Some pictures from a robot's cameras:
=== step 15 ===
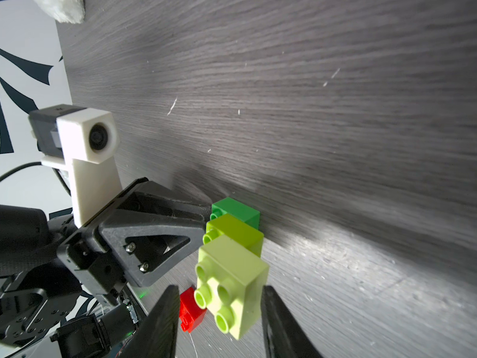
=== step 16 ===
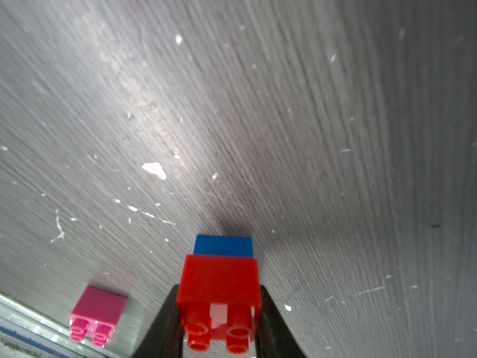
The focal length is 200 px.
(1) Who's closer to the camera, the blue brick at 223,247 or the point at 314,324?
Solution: The blue brick at 223,247
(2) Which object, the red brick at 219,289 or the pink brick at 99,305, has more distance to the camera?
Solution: The pink brick
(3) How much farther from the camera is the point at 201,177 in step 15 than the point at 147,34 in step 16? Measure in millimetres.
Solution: 123 mm
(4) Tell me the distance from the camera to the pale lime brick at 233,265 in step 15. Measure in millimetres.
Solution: Around 98 mm
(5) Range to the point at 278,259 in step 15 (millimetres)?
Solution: Around 147 mm
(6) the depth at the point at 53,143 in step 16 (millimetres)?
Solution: Around 80 mm
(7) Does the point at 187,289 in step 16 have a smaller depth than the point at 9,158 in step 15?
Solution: Yes
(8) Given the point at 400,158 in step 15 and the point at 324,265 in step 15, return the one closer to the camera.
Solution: The point at 400,158 in step 15
